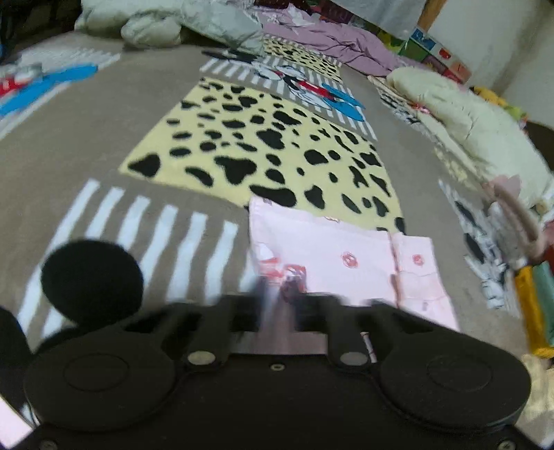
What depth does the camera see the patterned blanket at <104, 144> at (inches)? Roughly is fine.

About 8 in.

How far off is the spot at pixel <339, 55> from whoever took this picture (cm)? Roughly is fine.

About 88 cm.

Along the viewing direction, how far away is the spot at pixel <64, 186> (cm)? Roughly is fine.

About 15 cm.

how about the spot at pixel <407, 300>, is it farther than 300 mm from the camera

No.

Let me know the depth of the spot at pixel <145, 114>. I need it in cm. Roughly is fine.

About 24 cm.

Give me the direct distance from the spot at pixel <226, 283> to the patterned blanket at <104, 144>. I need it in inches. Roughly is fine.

About 7 in.

